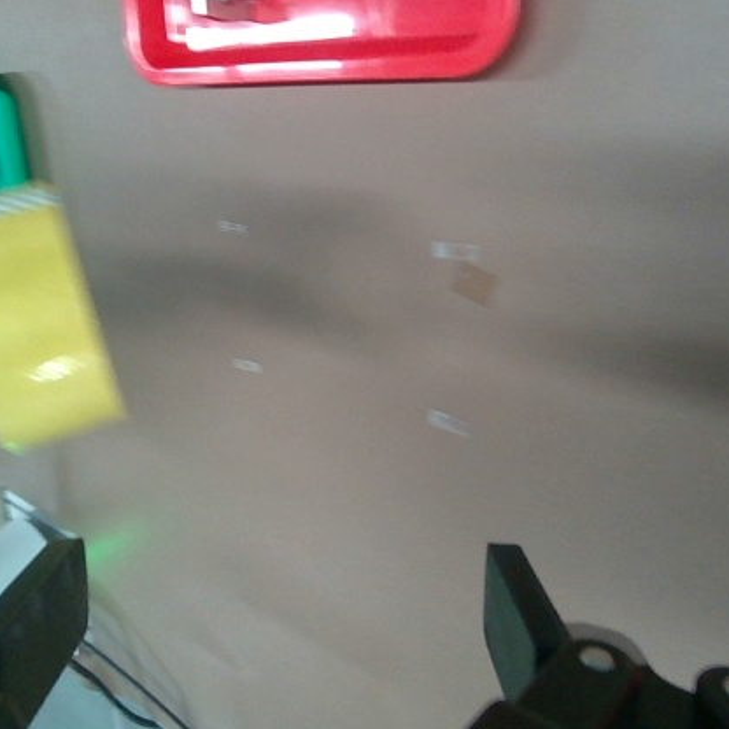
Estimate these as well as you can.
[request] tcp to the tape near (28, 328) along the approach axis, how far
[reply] 14.9cm ahead.
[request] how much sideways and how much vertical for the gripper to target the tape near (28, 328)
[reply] You'd go 12.8cm left and 3.5cm up.
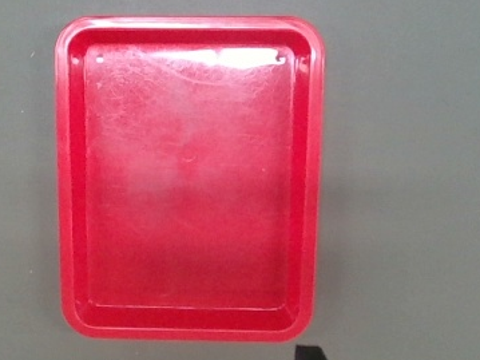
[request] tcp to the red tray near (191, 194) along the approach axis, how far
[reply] 39.2cm ahead.
